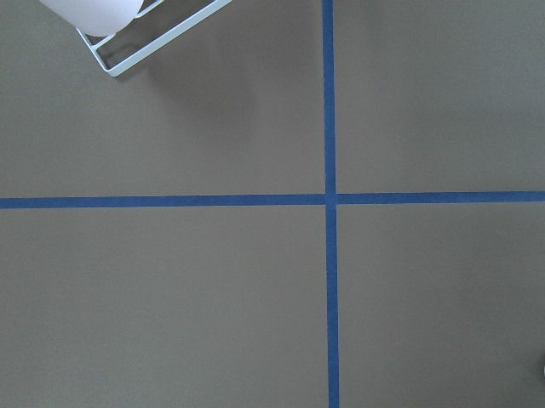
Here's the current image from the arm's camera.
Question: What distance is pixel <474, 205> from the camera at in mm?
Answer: 363 millimetres.

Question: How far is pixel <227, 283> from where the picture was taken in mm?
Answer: 370 millimetres.

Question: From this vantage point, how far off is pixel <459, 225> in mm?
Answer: 363 millimetres.

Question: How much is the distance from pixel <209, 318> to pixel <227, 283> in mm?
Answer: 37 millimetres.

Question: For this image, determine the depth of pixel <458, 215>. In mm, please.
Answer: 364 millimetres.

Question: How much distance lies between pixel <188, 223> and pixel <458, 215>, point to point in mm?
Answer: 250 millimetres.

